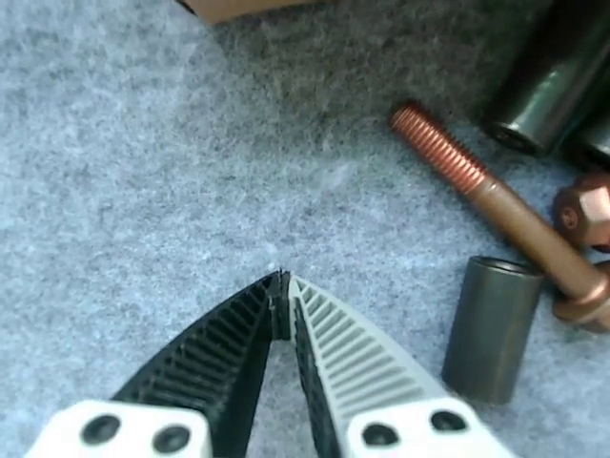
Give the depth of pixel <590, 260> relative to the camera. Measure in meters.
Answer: around 0.133 meters
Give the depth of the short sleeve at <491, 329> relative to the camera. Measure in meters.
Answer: around 0.129 meters
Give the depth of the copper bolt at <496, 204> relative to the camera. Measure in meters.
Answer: around 0.130 meters
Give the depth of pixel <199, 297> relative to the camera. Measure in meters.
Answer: around 0.148 meters
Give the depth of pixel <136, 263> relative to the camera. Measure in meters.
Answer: around 0.149 meters
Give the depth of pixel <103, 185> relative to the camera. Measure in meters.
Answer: around 0.148 meters
